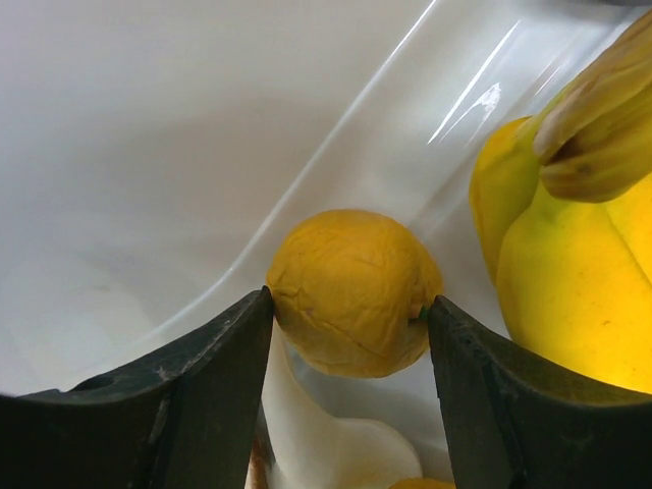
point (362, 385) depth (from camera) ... 18.6 cm.
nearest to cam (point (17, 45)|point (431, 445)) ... Point (431, 445).
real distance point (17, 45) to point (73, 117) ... 5.6 cm.
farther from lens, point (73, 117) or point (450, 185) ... Point (73, 117).
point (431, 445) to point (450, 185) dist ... 10.6 cm.
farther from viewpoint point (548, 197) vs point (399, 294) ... Point (399, 294).
